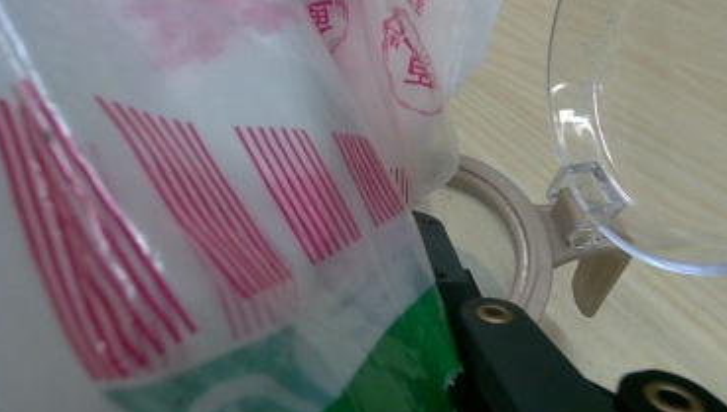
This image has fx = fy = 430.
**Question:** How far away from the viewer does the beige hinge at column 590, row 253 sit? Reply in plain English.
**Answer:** I'd say 125 millimeters.

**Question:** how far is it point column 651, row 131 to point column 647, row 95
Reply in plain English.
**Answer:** Approximately 31 millimeters.

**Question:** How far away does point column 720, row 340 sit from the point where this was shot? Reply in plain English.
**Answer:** 185 millimeters from the camera.

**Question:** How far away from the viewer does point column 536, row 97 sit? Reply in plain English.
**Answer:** The depth is 283 millimeters.

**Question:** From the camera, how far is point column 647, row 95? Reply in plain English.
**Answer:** Roughly 271 millimeters.

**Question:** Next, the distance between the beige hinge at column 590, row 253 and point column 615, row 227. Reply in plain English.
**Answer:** Best guess: 16 millimeters.

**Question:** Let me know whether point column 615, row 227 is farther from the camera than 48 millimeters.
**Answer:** Yes.

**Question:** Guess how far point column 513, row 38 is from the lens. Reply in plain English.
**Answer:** Estimated at 321 millimeters.

